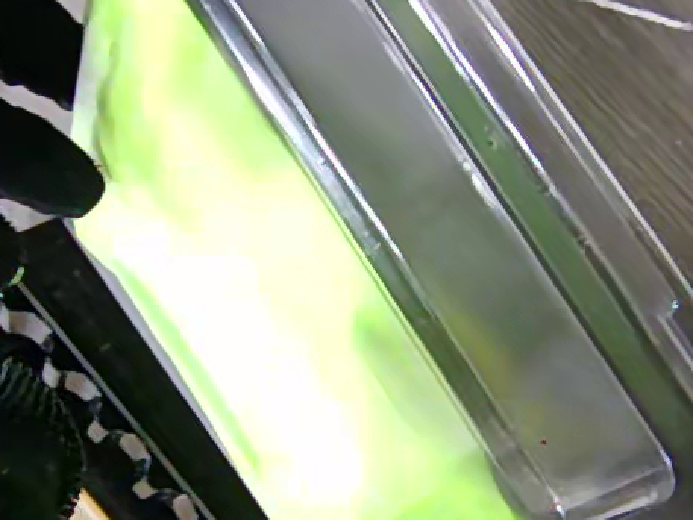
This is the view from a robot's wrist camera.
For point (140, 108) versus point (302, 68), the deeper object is point (140, 108).
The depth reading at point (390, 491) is 14.0 cm.
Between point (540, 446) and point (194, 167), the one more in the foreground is point (540, 446).
